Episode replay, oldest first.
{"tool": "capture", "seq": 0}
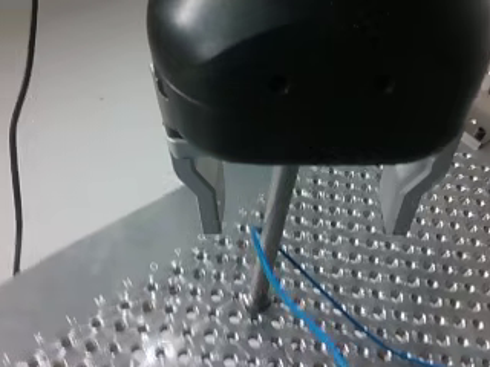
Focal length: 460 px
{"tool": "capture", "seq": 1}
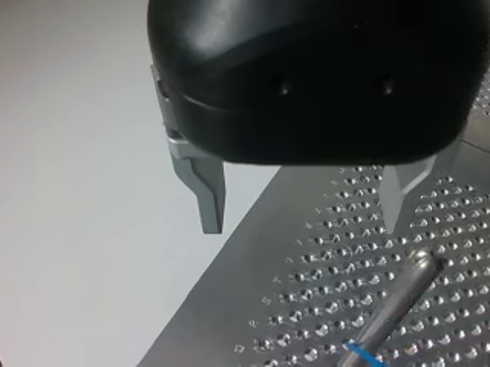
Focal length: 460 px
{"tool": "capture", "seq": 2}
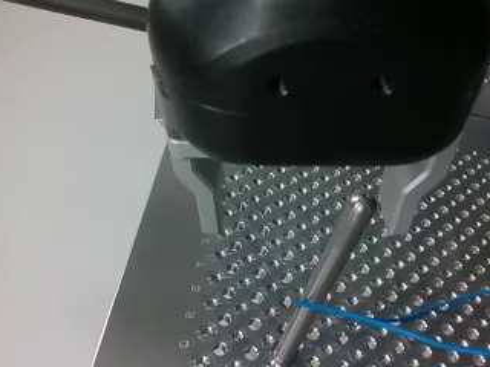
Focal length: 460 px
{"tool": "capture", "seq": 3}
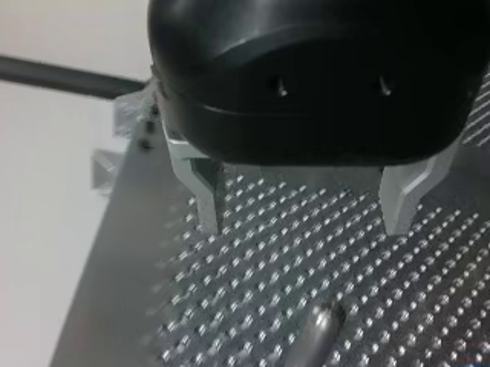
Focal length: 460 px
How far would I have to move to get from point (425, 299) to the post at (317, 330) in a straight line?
25.6 cm
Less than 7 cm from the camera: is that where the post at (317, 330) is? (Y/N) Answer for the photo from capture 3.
N
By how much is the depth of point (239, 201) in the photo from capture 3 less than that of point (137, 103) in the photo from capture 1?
6.8 cm
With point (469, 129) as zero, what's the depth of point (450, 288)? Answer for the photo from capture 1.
-14.3 cm
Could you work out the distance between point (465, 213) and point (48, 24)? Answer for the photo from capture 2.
46.5 cm
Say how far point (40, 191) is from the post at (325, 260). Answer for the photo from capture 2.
24.6 cm
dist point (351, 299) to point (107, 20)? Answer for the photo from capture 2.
45.9 cm
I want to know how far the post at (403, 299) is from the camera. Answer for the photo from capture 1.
18.7 cm
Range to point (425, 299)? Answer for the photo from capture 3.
36.0 cm
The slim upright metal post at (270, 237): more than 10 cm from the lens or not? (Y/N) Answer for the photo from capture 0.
Y
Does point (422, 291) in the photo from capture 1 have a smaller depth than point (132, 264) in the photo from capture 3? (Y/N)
Y
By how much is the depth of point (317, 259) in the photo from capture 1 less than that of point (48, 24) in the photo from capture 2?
15.7 cm
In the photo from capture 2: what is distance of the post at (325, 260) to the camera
20.8 cm
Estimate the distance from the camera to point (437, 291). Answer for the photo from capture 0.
33.1 cm
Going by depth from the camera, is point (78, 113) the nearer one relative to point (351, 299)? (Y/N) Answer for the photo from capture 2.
N
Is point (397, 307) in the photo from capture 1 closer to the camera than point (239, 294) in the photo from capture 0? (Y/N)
Y
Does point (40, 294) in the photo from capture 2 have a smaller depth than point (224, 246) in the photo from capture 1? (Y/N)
Y
